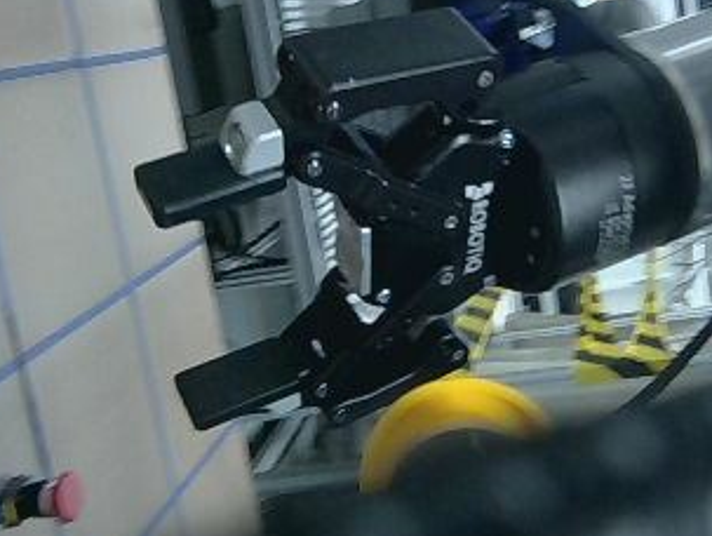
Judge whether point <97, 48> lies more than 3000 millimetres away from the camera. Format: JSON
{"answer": false}
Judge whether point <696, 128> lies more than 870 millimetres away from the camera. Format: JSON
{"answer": false}
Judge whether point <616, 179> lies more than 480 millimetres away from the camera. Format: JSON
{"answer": false}
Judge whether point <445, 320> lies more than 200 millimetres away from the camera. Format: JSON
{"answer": true}
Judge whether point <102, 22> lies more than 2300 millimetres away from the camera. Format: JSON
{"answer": false}
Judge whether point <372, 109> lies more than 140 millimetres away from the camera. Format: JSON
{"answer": true}
